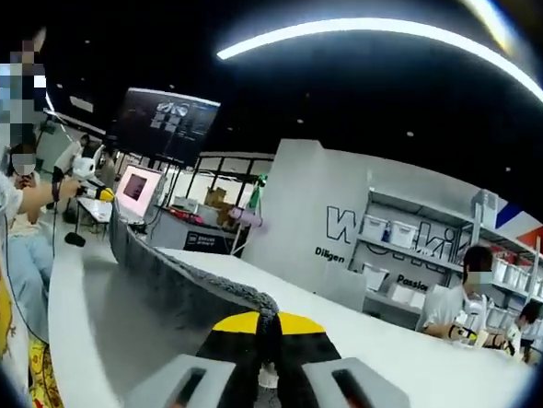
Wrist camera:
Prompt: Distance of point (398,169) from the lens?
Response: 2.453 metres.

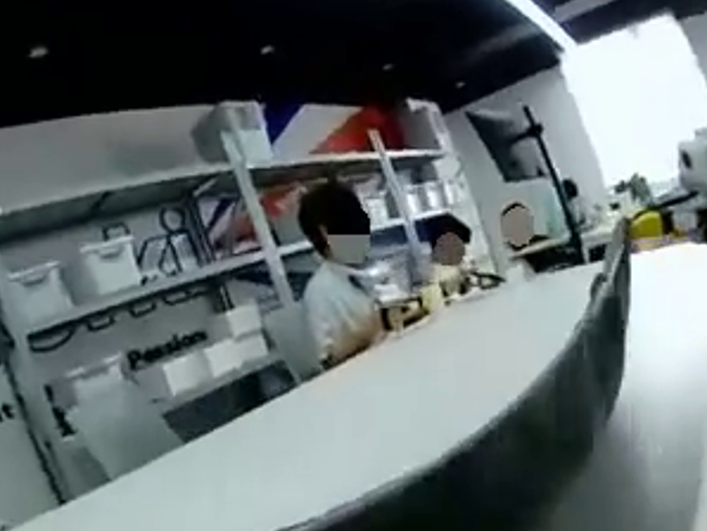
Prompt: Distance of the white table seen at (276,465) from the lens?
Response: 0.805 metres.

